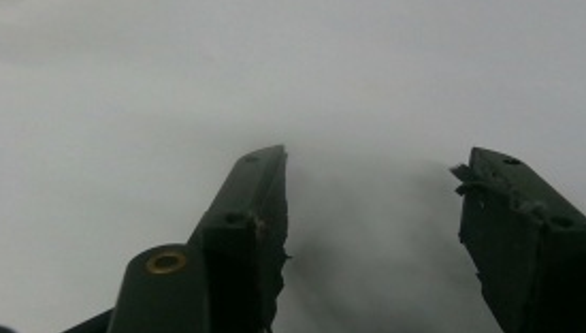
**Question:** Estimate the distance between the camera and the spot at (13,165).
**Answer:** 14.2 cm

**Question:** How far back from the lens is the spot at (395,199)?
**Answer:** 12.8 cm

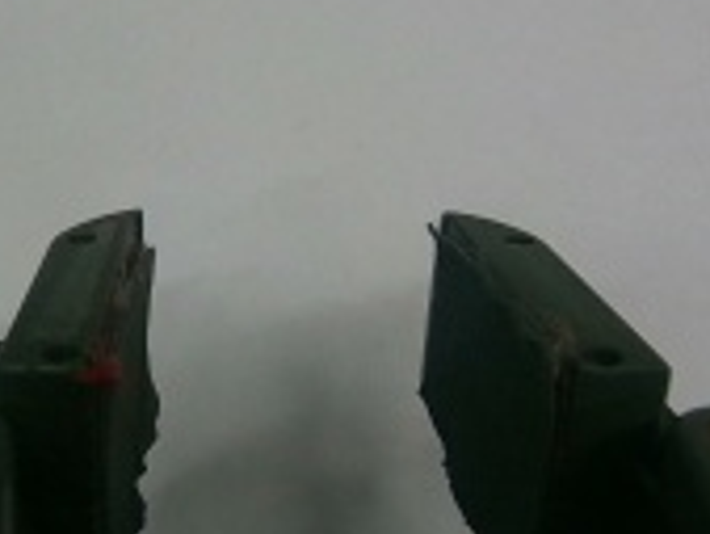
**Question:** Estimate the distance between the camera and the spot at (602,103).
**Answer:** 16.0 cm

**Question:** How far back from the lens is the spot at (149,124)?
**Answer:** 15.1 cm

